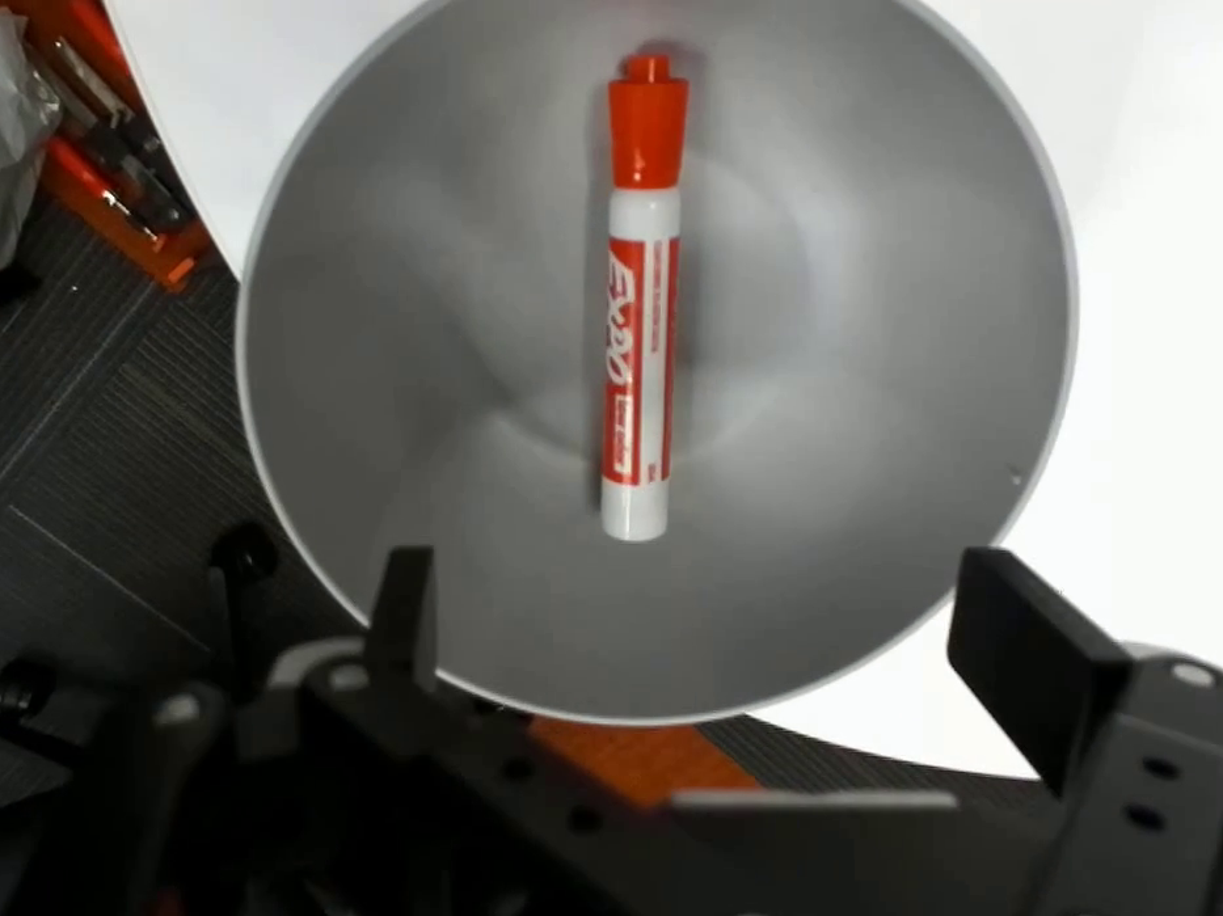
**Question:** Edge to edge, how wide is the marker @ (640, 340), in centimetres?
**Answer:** 1.6 centimetres.

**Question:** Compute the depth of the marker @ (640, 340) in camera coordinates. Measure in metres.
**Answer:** 0.228 metres.

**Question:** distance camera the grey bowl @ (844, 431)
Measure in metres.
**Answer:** 0.249 metres.

